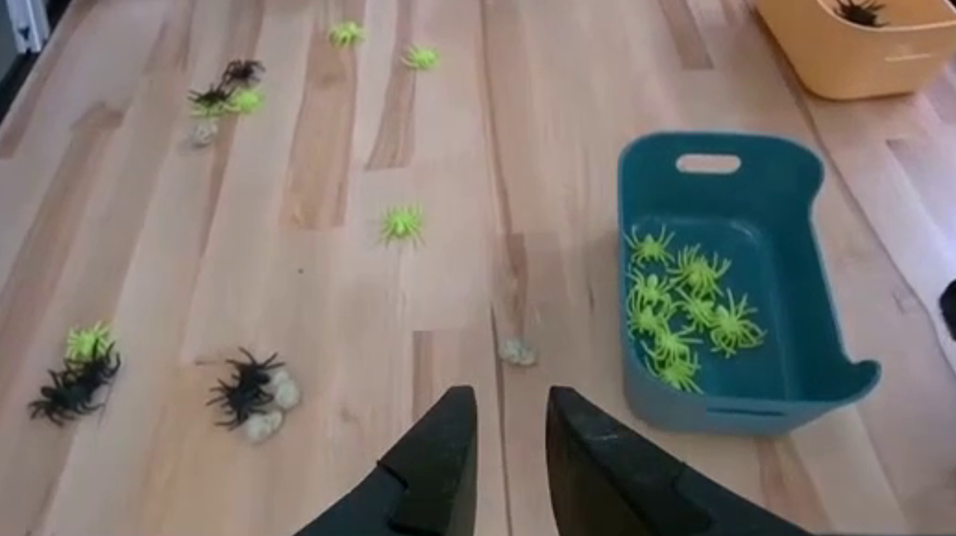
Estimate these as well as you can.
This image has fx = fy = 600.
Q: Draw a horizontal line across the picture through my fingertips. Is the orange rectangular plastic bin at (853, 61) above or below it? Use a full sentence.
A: In the picture, the orange rectangular plastic bin at (853, 61) is above the fingertips.
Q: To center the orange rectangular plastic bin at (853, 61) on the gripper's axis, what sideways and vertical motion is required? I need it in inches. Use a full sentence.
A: Aligning the claw with the orange rectangular plastic bin at (853, 61) in the end effector's frame takes 9.2 inches to the right and 3.0 inches up.
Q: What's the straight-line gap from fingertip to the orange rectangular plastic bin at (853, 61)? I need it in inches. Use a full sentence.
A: From the fingertips, the distance to the orange rectangular plastic bin at (853, 61) comes to 15.8 inches.
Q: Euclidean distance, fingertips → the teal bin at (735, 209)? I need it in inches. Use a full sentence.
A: The Euclidean distance from the gripper fingertips to the teal bin at (735, 209) is 11.2 inches.
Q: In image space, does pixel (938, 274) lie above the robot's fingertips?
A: Yes.
